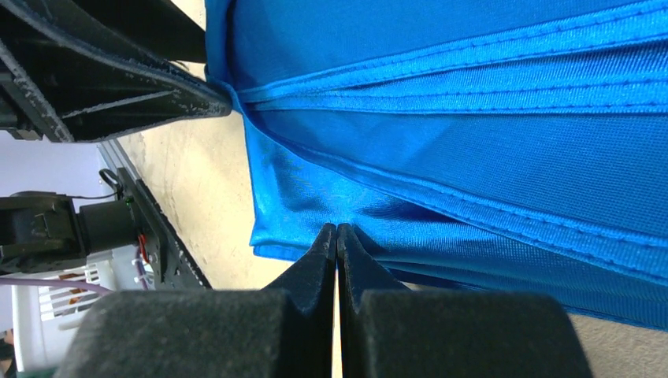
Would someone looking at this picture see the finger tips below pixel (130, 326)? No.
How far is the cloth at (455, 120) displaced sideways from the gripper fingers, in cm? Right: 3.9 cm.
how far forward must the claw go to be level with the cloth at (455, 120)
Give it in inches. Around 0.3 in.
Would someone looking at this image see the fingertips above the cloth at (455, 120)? No.
